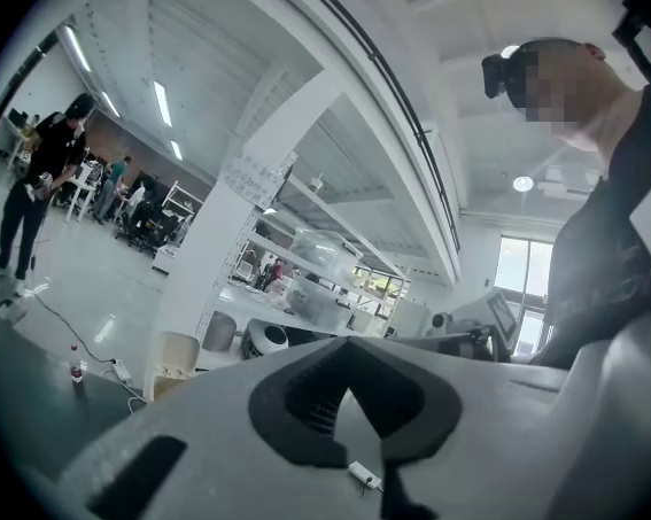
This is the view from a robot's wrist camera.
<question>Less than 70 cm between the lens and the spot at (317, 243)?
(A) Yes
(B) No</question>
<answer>B</answer>
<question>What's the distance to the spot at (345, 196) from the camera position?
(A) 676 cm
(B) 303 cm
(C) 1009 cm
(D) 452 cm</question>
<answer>B</answer>
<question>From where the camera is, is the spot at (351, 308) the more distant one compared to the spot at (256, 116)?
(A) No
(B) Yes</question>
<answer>A</answer>
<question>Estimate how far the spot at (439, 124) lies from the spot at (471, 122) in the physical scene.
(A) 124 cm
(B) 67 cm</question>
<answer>B</answer>
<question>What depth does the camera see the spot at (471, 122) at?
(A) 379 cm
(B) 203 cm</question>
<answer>B</answer>
